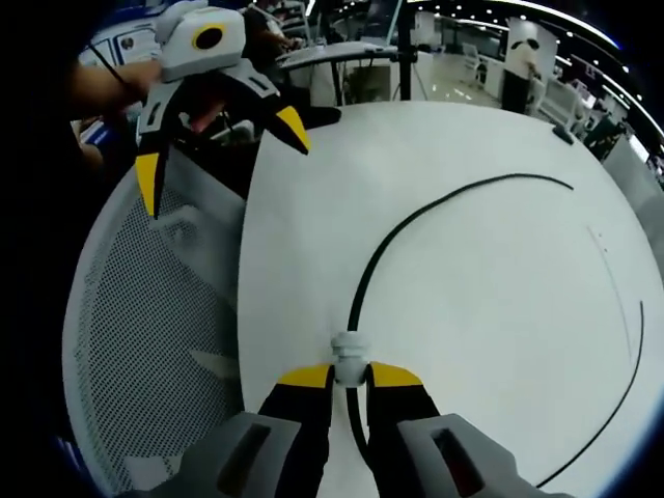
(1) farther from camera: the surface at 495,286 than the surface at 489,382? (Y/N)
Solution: Y
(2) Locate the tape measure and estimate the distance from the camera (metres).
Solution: I don't see the tape measure anywhere in the frame.
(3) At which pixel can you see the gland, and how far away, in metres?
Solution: 349,351, 0.12 m
